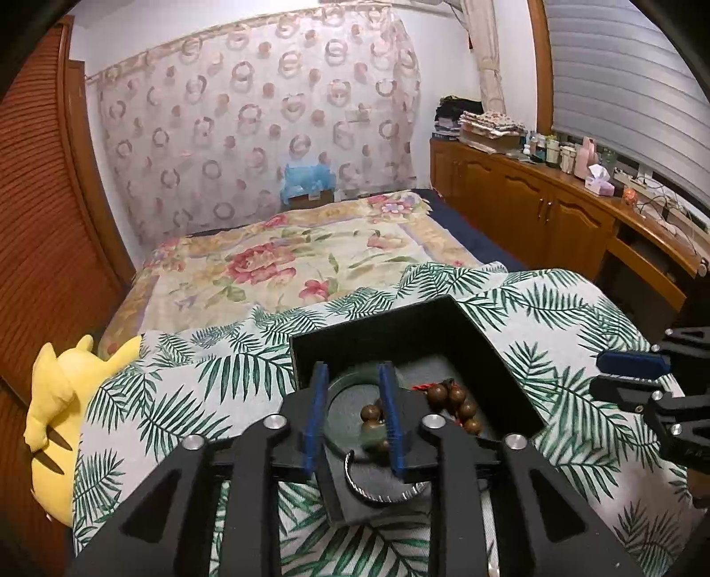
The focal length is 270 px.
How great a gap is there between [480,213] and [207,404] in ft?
5.865

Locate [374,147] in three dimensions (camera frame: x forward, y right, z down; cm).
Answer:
(173.7, 14.5, -111.5)

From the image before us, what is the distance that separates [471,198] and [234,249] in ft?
4.818

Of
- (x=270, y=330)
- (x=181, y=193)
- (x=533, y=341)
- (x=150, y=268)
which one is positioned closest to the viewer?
(x=533, y=341)

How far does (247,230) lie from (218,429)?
3.752 ft

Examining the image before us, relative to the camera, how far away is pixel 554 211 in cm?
99.7

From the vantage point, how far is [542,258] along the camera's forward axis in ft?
3.805

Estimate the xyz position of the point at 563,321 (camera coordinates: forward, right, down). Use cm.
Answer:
(24.3, 23.7, 2.2)

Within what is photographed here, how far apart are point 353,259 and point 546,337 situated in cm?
73.1

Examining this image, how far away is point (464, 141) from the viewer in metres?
1.492

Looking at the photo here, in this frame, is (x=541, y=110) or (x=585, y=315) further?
(x=541, y=110)

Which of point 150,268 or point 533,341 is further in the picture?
point 150,268

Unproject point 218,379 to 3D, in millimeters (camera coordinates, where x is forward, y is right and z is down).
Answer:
(228, -128, 73)

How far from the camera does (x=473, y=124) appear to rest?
4.219 feet

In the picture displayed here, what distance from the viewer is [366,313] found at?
658mm

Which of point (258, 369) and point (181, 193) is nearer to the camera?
point (258, 369)

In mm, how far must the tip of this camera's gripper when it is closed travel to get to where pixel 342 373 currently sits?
85

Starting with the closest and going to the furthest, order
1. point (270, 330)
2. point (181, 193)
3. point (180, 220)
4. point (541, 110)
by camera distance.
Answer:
point (270, 330)
point (541, 110)
point (181, 193)
point (180, 220)

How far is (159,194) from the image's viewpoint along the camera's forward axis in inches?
57.59

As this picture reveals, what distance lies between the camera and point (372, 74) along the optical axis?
4.554 ft

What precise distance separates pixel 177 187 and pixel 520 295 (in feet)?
6.692

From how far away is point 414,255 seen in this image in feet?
2.950

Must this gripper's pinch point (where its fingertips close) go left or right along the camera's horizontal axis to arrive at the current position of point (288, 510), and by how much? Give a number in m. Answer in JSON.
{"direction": "left", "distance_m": 0.045}

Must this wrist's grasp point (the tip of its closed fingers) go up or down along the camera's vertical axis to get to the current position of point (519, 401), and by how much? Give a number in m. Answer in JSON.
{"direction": "down", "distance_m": 0.027}

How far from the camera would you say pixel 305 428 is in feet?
0.249

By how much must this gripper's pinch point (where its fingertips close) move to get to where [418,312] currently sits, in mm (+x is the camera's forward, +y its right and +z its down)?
(73, 49, -27)

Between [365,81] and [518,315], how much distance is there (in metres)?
1.914
